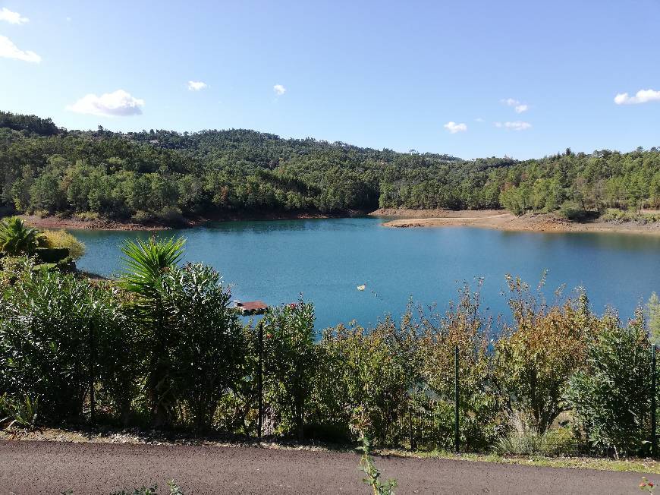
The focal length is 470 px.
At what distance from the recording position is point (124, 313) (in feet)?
25.3

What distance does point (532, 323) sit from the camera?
11.2 m

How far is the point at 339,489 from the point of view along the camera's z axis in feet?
19.8

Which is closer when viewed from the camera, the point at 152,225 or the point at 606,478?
the point at 606,478

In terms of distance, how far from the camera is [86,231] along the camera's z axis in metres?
68.4

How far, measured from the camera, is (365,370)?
845 centimetres

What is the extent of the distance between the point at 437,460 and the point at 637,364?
3.82 metres

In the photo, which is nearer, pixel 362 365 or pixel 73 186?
pixel 362 365

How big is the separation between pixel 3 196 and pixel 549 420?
89.0 m

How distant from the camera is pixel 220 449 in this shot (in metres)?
7.00

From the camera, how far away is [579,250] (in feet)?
174

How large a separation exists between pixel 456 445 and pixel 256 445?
3559mm

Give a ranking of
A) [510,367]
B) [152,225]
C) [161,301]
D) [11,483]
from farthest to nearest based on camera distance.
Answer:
1. [152,225]
2. [510,367]
3. [161,301]
4. [11,483]

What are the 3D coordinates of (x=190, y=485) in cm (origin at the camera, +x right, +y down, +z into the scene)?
(-176, 301, 597)

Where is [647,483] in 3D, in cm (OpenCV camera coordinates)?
(259, 193, 384)

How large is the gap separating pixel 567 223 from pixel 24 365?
85.4 metres

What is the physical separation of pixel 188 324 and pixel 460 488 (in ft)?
15.1

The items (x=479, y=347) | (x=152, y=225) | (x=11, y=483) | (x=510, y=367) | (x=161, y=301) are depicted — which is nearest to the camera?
(x=11, y=483)

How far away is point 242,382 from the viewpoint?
7.88 meters

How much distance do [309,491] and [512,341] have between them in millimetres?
5478

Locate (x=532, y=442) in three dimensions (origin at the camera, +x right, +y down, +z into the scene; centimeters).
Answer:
(342, 330, 799)

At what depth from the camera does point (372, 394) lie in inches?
332
